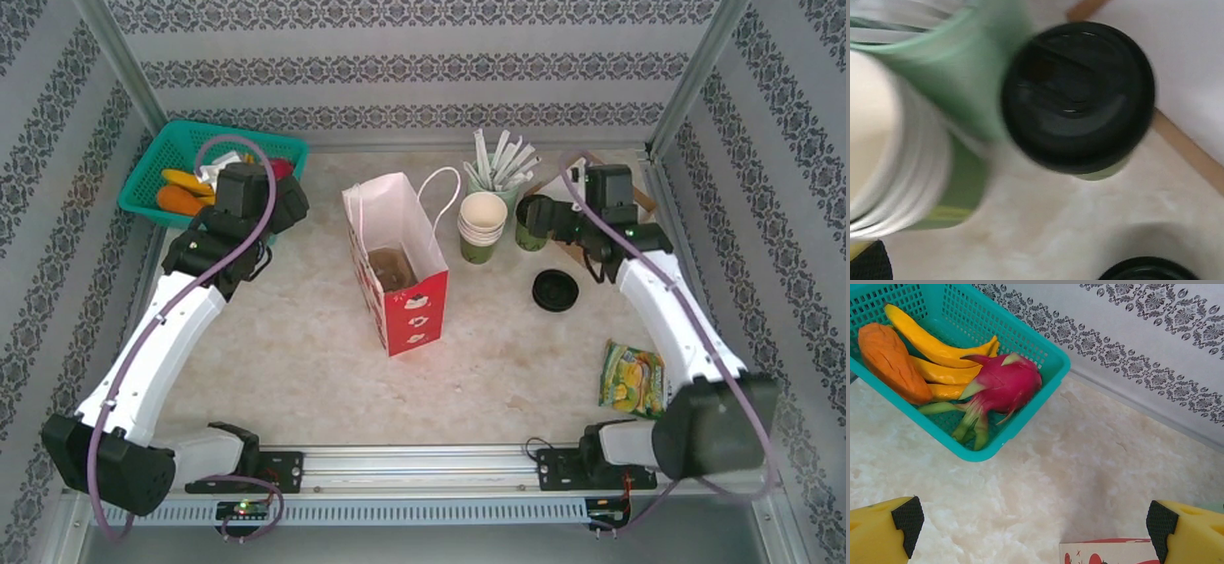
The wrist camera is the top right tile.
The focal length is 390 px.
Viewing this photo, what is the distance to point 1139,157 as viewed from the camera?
0.303 m

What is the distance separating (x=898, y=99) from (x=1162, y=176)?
20.2cm

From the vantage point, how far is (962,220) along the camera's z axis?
304 mm

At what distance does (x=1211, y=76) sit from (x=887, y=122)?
0.229 meters

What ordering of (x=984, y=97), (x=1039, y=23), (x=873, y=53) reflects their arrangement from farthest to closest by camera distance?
(x=1039, y=23)
(x=984, y=97)
(x=873, y=53)

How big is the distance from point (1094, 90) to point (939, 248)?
198 millimetres

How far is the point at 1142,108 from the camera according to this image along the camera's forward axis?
19.4 centimetres

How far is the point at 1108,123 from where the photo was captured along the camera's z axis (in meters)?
0.193

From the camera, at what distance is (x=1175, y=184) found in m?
0.291

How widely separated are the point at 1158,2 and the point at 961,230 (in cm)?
25.0

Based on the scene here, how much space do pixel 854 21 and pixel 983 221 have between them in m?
0.175

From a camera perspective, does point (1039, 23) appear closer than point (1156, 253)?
No

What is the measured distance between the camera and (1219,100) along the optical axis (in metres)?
0.275

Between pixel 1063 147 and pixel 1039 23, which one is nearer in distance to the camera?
pixel 1063 147

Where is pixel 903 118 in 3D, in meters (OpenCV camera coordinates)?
(-0.060, -0.010, 0.180)

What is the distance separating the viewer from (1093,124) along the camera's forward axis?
195mm

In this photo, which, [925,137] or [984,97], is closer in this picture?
[925,137]

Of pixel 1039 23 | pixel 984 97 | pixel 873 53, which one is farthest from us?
pixel 1039 23

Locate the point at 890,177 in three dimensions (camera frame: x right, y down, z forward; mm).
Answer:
(-64, 16, 180)

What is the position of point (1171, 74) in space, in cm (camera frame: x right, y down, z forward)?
(10.5, -5.1, 29.1)

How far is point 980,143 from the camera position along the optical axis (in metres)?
0.338

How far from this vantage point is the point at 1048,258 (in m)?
0.299

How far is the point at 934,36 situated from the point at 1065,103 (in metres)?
0.073
